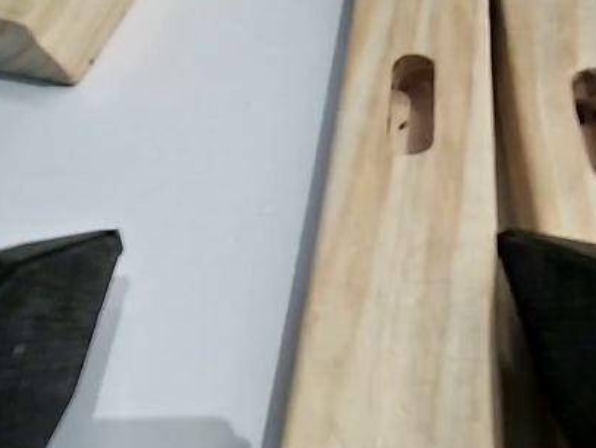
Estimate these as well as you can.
Distance from camera to pixel (455, 141): does it exceed 5 cm?
Answer: yes
Range to pixel (561, 50)? Use centimeters.
Answer: approximately 11.5 cm
Using depth, how far is pixel (326, 441) from pixel (561, 50)? Use centimeters.
Answer: approximately 11.0 cm
In this picture, how far from the camera is pixel (378, 381)? Use centimeters.
Answer: approximately 7.7 cm
How far off is pixel (445, 293) from whoever took this picture? Use centimeters.
Answer: approximately 8.2 cm
Can you tell me whether pixel (326, 441) or pixel (194, 334) is closer to the camera?
Answer: pixel (326, 441)
What's the camera depth reading for pixel (90, 25)? Use centimeters.
Answer: approximately 14.6 cm
